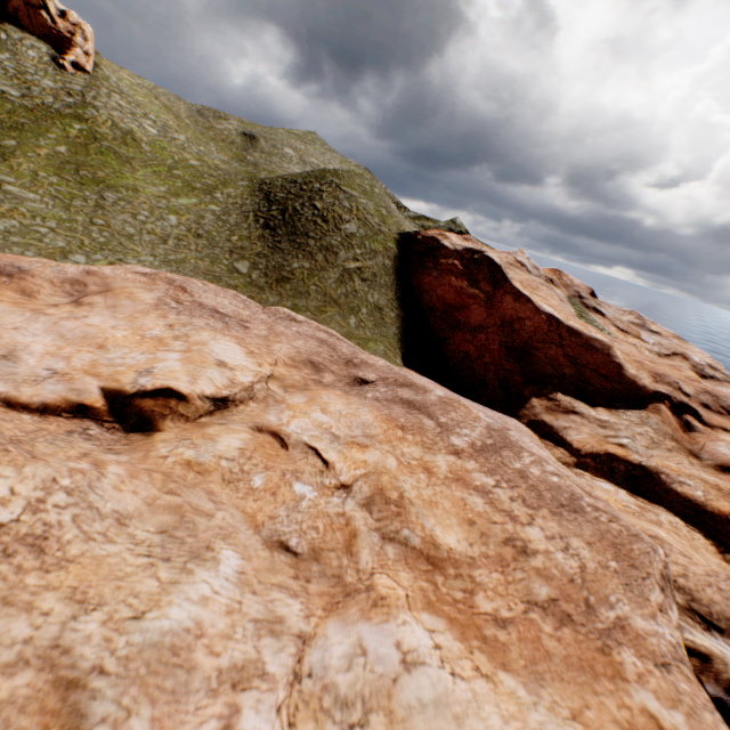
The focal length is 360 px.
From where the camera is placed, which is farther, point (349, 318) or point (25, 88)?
point (25, 88)

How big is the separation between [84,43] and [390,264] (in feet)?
160

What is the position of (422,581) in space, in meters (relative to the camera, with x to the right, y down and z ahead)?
(1.76, 6.61, 11.16)

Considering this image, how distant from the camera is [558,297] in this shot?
127ft

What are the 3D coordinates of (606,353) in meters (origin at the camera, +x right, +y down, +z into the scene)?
(18.52, -0.92, 28.02)

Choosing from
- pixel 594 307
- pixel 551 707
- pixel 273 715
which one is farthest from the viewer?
pixel 594 307

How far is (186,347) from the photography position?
57.9ft

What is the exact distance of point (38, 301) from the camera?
19.3 m

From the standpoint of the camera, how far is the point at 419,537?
12469 mm

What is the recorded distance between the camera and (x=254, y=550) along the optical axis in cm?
1110

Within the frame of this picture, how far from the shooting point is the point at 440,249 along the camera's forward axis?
33.6m

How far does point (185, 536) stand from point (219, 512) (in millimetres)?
1288

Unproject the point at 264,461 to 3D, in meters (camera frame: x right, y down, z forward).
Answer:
(-3.96, 3.78, 14.33)

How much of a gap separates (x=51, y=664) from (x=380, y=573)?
7.83 m

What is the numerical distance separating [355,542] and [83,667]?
23.3 feet

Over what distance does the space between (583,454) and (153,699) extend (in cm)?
2426

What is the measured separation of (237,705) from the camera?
784 centimetres

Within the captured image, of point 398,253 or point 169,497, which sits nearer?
point 169,497

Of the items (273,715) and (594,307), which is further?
(594,307)

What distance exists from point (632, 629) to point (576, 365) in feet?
70.1

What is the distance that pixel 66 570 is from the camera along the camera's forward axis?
856 cm

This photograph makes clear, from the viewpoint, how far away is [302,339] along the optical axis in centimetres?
2209

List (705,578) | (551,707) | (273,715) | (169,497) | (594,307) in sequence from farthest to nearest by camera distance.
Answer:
1. (594,307)
2. (705,578)
3. (169,497)
4. (551,707)
5. (273,715)
